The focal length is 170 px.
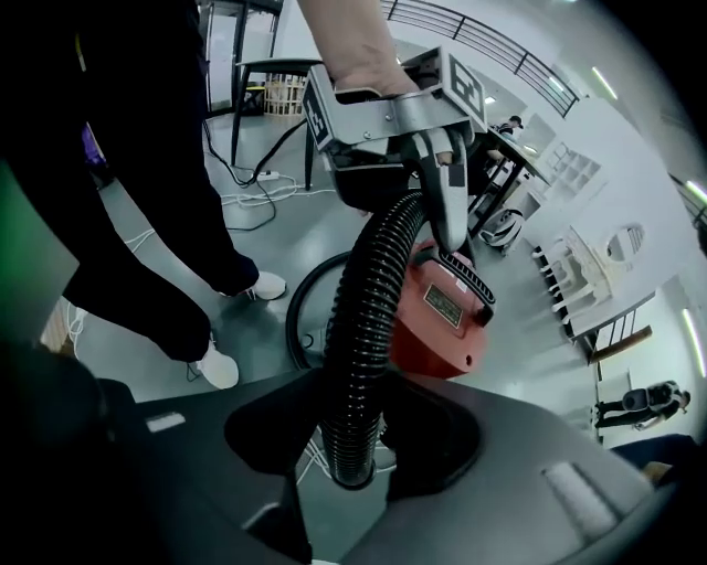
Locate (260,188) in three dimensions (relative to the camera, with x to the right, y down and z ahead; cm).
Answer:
(-57.9, -61.4, 87.8)

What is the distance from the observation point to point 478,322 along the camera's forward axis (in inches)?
8.11

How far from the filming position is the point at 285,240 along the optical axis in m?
0.74

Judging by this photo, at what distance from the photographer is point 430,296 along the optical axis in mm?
206

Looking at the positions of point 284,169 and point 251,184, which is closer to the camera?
point 251,184

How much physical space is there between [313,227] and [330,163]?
73.1 centimetres

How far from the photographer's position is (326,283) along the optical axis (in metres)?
0.68

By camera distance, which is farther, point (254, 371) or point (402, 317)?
point (254, 371)

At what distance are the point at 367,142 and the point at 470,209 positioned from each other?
6.154 ft

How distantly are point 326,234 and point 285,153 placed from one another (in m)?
1.08

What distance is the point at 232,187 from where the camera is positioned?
833 mm

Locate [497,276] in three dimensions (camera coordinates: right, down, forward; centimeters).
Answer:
(116.9, -8.1, 110.5)

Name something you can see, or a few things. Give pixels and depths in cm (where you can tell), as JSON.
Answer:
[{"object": "vacuum", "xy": [442, 321], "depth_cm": 19.0}, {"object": "hose", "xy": [363, 321]}]

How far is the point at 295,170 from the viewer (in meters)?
1.06

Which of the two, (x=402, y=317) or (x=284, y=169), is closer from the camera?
(x=402, y=317)

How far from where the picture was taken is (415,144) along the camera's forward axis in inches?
4.00

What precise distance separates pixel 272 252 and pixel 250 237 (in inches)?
5.79

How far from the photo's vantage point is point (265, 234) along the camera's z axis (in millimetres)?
732
